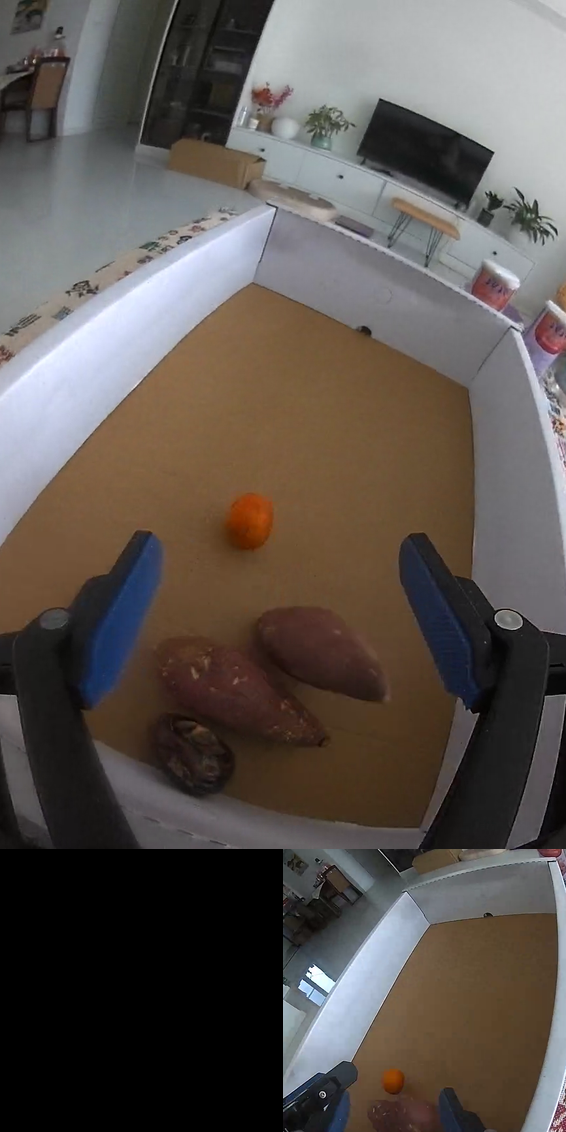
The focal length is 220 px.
(1) From this vantage point, how far off is point <391, 953> in m?
Solution: 0.4 m
(2) Is point <449, 882> nearer to the point the photo was taken from than point <297, 1027>? (yes/no)
Solution: yes
(3) What depth would a depth sensor at the camera report for point <350, 953> in m?
Solution: 2.3 m
(4) Depth comparison between point <294, 917> and point <412, 882>: which is farther?
Solution: point <294, 917>
